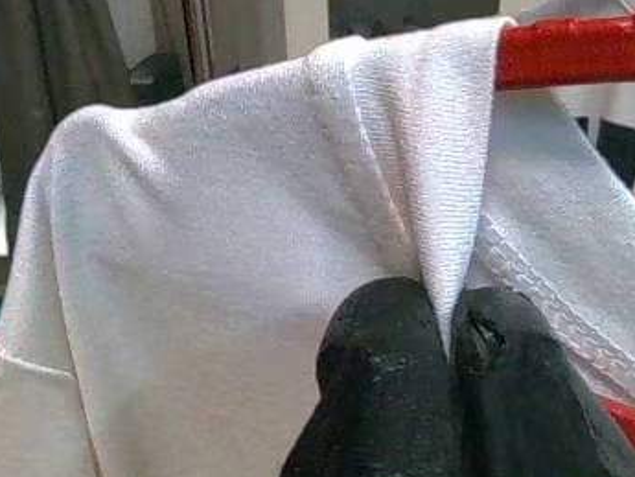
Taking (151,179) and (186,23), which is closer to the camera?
(151,179)

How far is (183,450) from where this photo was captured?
14.5 cm

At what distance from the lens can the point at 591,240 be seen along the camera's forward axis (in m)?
0.11

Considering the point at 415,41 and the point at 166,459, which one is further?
the point at 166,459

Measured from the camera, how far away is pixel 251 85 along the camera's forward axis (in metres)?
0.11

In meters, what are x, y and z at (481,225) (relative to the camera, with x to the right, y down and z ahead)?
(0.025, -0.002, 0.110)

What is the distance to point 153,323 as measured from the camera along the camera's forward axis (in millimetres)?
134

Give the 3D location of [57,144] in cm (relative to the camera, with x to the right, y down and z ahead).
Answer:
(-4.4, -1.6, 13.2)

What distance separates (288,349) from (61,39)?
118.7cm

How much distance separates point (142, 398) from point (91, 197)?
40 mm

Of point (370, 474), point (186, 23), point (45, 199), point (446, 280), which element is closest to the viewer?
point (370, 474)

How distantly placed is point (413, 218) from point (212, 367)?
5.3cm

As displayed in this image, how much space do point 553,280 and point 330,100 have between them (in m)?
0.04

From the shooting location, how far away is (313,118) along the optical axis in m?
0.11

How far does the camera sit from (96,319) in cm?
13.8

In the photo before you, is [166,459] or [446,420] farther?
[166,459]

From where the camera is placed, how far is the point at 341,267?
0.11 metres

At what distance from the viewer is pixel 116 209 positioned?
0.13m

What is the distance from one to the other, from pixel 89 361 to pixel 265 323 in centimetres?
4.0

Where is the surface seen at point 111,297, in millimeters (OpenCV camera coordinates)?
(-36, 11, 135)

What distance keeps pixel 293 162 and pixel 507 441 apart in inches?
2.34

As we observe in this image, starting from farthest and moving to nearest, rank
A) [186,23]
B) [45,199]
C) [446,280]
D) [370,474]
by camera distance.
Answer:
[186,23], [45,199], [446,280], [370,474]

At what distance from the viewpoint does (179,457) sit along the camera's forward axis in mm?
147
